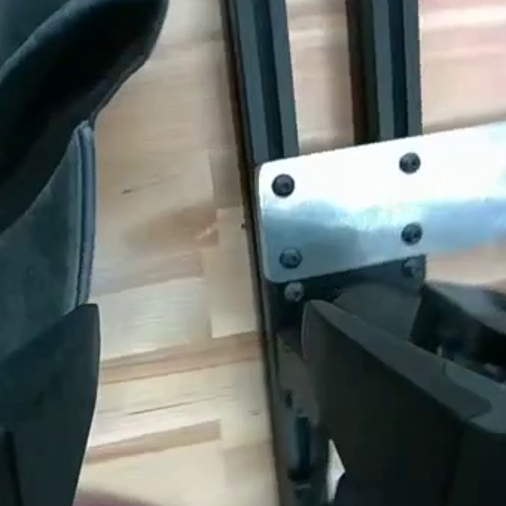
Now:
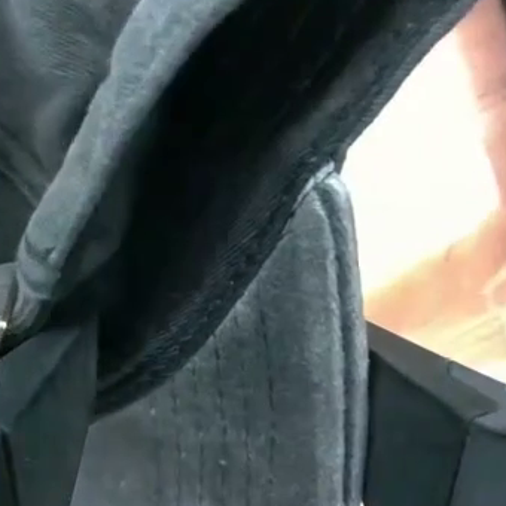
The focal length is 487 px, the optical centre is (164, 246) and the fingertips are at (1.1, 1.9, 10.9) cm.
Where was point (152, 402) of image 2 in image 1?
[4, 237]
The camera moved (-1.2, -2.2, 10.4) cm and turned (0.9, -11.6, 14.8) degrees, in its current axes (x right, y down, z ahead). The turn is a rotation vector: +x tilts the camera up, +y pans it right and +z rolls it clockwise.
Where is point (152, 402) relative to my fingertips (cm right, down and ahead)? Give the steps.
In image 1: (4, 237)
Lens distortion: small
Without the rotation = (4, 237) rotated by (-0.9, 11.6, -14.8) degrees = (110, 272)
Disparity in y = 272 − 402 = -130 px
Pixels from centre = 272 − 246 = 26 px
Depth = (focal length × move down − pixels from centre × move ahead) / disparity = (487 × (-2.2) − 26 × 10.4) / (-130) = (-1071.4 − 270.4) / (-130) = -1341.8 / (-130) = 10.3 cm
Right of the camera = (x − centre x) × depth / focal length = (152 − 164) × 10.3 / 487 = -0.3 cm
Down from the camera = (y − centre y) × depth / focal length = (402 − 246) × 10.3 / 487 = 3.3 cm
Offset = (right, down, depth) − fingertips = (-0.3, 3.3, 10.3) − (1.1, 1.9, 10.9) = (-1.4, 1.4, -0.6) cm
Between the fingers? maybe
